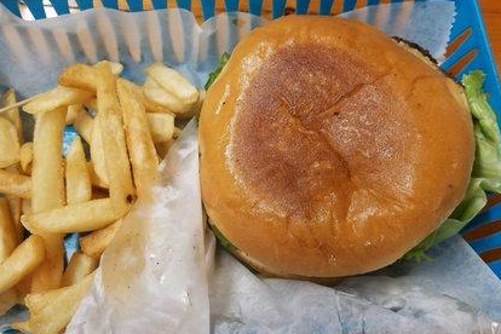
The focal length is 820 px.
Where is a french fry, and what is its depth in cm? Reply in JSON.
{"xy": [47, 191], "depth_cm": 34.8}
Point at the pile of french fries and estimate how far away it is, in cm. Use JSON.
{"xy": [65, 185], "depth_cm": 36.1}
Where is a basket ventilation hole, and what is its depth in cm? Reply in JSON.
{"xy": [490, 228], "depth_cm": 36.7}
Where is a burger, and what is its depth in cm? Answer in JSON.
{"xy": [341, 149], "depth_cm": 31.9}
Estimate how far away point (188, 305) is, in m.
0.319
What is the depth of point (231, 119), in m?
0.324
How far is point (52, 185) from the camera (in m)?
0.350
